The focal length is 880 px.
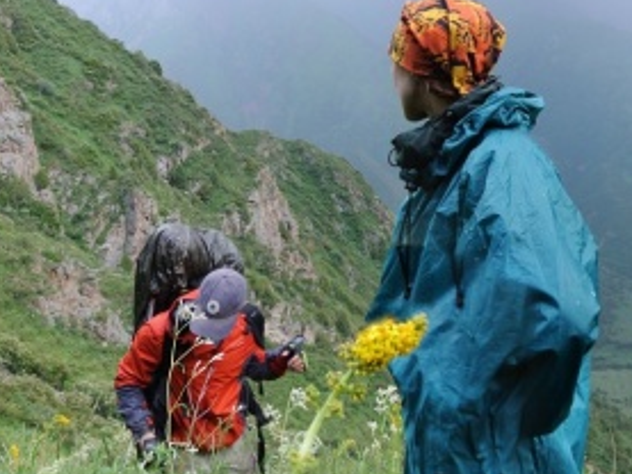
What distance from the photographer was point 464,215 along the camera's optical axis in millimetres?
2000

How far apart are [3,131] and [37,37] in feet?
49.5

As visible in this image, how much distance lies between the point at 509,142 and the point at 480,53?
497 millimetres

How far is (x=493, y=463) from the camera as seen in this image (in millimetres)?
1773

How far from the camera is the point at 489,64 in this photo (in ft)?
8.06

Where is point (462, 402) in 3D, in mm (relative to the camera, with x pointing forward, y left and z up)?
(1753, -296, -333)

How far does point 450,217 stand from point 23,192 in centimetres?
2795

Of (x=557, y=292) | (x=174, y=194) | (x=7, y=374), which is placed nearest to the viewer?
(x=557, y=292)

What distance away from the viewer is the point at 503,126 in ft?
7.02

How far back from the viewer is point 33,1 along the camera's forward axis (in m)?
49.5

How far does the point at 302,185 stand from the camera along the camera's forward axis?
66.9 m

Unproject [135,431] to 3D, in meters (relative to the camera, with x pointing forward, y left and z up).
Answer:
(3.87, 0.74, -0.82)

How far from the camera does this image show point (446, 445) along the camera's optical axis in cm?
178

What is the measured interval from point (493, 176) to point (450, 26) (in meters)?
0.66

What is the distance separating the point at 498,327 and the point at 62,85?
40.1 m

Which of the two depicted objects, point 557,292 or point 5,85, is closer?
point 557,292

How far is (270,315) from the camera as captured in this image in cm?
3131

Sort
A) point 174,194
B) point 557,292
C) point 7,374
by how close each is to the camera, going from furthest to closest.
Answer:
point 174,194 > point 7,374 > point 557,292

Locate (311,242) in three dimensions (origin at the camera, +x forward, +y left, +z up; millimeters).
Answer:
(54484, 152, -336)

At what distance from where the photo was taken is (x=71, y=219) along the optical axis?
98.3 ft

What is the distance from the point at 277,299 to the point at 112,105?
42.4 feet

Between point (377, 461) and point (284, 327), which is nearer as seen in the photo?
point (377, 461)

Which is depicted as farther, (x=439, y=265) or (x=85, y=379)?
(x=85, y=379)
